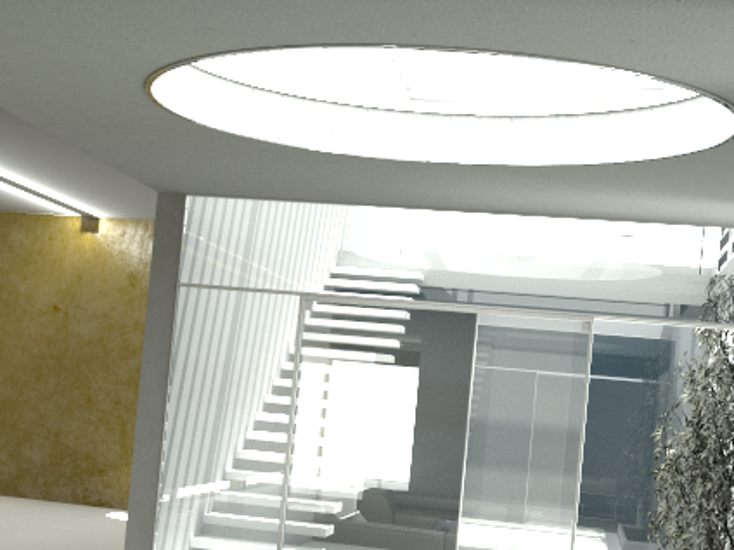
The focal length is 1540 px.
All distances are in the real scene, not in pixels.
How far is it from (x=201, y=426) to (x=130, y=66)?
4.10 metres

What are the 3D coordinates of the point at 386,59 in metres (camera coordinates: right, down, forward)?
(0.08, -0.94, 6.86)

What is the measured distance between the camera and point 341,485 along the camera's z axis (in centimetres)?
953

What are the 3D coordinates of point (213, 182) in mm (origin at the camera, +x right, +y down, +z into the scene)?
(-923, -559, 9249)

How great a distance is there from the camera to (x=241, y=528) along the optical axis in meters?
9.63

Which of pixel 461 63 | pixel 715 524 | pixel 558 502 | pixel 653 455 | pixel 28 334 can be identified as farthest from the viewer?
pixel 28 334

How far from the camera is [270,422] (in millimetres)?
9670

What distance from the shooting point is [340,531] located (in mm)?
9507

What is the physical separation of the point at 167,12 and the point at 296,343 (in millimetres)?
4676

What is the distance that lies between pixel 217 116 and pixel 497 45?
2.27 meters

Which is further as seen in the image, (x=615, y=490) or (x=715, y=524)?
(x=615, y=490)

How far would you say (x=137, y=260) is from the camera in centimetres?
1729

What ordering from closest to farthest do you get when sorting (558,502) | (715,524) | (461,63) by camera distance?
(461,63), (558,502), (715,524)

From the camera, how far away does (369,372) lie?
957 cm

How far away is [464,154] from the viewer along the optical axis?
777cm

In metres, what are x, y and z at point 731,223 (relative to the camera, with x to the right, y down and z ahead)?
(2.11, -0.29, 9.32)

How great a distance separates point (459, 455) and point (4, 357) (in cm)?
926

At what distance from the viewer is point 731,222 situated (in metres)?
9.25

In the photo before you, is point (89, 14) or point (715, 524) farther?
point (715, 524)

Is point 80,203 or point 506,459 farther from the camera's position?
point 80,203

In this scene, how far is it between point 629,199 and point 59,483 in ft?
33.5

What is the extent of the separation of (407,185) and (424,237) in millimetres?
925

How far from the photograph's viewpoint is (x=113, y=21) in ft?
17.4
